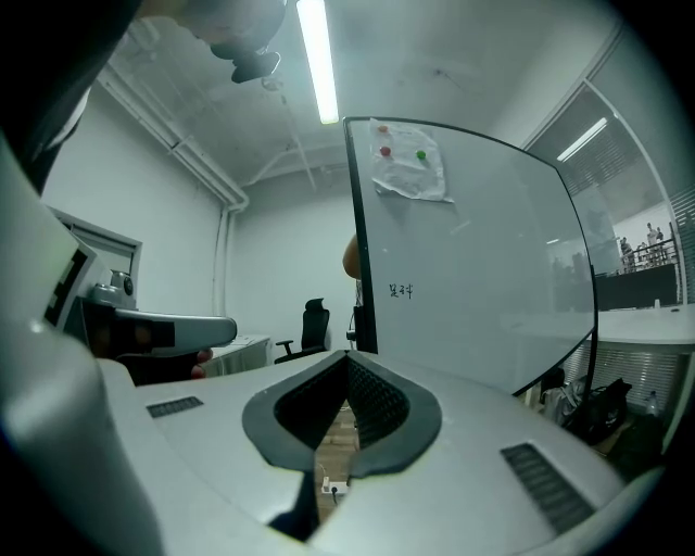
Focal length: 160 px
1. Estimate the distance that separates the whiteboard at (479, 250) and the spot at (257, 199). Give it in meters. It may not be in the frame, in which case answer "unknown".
2.96
